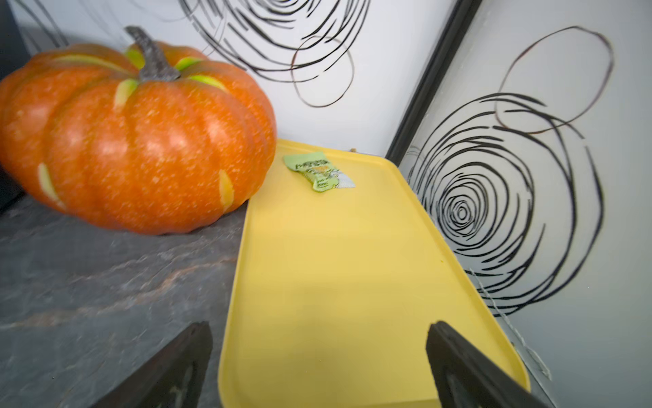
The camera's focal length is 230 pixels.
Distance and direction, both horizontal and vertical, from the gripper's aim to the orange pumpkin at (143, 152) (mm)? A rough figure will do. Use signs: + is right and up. -124, +46
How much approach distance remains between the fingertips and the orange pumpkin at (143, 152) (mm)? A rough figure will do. 93
